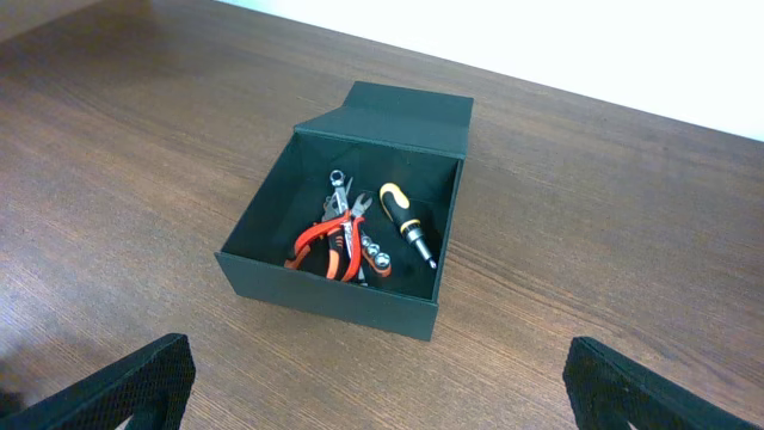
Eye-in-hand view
[INFO] gripper advance to level with the yellow-black screwdriver seen at (396, 204): 340 millimeters
[INFO] required lateral move for the yellow-black screwdriver seen at (396, 204): Right
